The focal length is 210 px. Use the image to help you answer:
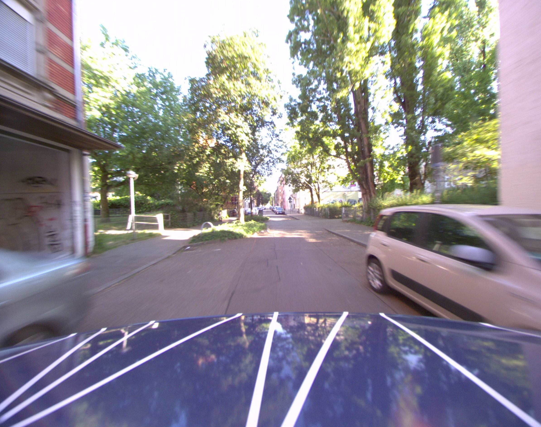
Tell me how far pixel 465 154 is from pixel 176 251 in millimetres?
13410

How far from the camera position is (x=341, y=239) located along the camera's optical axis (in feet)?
32.7

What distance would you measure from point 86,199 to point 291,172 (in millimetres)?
25985

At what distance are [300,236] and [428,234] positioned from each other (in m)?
8.84

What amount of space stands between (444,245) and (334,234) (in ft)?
28.5

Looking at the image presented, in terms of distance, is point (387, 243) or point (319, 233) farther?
point (319, 233)

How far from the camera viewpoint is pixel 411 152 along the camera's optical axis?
41.3ft

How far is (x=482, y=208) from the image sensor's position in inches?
222

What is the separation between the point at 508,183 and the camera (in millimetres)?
4932

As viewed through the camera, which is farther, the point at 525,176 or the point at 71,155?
the point at 71,155

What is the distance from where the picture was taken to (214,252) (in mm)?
8086

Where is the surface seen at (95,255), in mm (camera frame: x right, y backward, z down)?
(-5830, -7097, 1389)

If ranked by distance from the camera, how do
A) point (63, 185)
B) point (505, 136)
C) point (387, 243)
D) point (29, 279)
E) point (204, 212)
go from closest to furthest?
point (29, 279) → point (387, 243) → point (505, 136) → point (63, 185) → point (204, 212)

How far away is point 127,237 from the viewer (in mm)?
10683

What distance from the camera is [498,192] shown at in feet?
17.7

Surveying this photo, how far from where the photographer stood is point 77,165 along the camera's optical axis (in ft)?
21.7

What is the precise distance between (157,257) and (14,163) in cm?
482

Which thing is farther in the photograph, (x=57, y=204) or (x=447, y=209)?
(x=447, y=209)

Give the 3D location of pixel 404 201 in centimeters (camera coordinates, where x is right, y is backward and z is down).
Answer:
(610, -914, -54)

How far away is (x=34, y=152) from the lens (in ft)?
20.6

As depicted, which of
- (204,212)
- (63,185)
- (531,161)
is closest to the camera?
(531,161)

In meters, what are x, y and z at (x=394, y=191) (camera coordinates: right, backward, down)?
(16.95, -27.40, -2.98)

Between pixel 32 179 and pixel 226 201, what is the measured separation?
3049 cm
